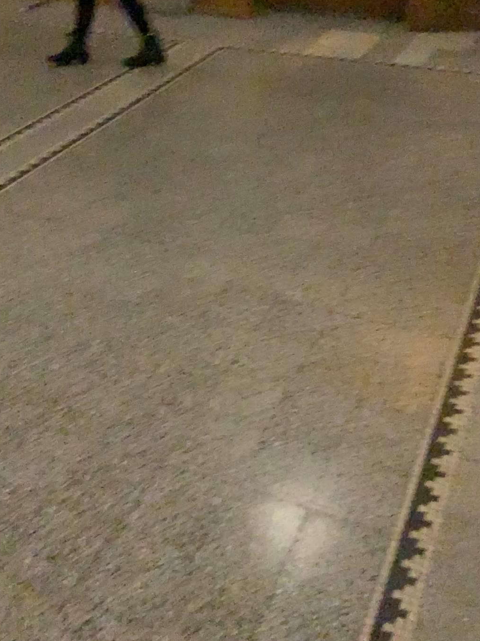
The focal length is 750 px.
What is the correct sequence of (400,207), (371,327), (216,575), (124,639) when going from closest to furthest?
(124,639), (216,575), (371,327), (400,207)

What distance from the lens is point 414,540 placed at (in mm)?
1739

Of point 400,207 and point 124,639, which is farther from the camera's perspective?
point 400,207

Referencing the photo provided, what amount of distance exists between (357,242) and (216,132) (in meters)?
1.30

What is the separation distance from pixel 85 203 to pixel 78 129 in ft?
2.87

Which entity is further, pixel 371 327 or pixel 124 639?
pixel 371 327

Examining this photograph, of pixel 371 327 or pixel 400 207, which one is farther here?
pixel 400 207

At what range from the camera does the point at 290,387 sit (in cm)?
219

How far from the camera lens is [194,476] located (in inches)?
75.7

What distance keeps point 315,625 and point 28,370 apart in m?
1.17

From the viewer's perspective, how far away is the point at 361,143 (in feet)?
12.0

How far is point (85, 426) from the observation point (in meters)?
2.08

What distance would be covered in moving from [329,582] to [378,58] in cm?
394

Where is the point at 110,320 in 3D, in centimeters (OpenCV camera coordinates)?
(-43, 0, 249)

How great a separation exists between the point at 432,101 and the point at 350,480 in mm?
2868

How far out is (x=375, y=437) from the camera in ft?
6.60

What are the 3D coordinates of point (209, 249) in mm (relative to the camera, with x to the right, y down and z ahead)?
(-118, -269, 2849)

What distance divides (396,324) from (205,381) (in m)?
0.66

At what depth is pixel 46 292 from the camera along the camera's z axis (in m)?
2.63

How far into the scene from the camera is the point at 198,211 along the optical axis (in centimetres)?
311

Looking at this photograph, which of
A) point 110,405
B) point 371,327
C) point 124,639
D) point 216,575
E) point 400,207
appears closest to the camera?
point 124,639

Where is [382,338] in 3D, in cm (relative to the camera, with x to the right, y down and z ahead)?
(45, 6, 236)

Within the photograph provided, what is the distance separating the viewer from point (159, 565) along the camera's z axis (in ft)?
5.61
